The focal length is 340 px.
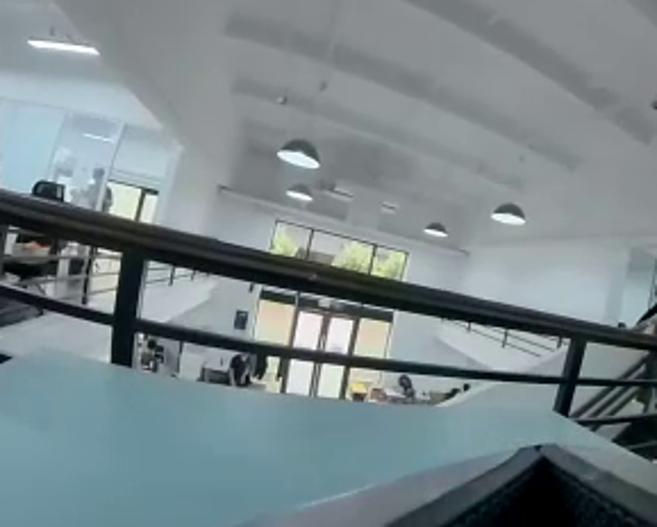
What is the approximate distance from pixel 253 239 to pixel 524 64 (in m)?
5.78

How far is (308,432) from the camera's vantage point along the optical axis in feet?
1.83

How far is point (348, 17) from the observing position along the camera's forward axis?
11.882 ft

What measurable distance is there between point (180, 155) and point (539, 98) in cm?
527.4

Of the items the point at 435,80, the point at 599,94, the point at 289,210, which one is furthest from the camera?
the point at 289,210

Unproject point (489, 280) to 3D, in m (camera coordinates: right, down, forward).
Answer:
(3.215, 0.334, 6.356)

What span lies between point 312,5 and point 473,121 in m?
2.68

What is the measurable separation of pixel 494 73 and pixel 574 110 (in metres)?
1.25

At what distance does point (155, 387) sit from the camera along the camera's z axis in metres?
0.63

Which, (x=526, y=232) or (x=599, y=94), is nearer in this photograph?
(x=599, y=94)

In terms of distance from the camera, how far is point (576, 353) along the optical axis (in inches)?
38.24

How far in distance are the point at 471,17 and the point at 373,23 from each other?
3.823 feet

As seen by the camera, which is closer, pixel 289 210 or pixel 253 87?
pixel 253 87

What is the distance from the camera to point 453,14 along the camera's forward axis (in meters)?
2.92

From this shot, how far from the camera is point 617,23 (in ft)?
6.70

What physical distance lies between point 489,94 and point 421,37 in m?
1.30

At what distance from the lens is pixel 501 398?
263.6 cm

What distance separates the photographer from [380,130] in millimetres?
5639

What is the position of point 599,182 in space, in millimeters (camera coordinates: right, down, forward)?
(4186, -1417, 4207)

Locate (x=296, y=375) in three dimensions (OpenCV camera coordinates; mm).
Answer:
(-867, 2728, 8475)

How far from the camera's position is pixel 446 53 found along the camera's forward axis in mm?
3646

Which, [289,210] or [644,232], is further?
[289,210]

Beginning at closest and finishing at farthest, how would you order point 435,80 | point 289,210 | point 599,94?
point 599,94 → point 435,80 → point 289,210
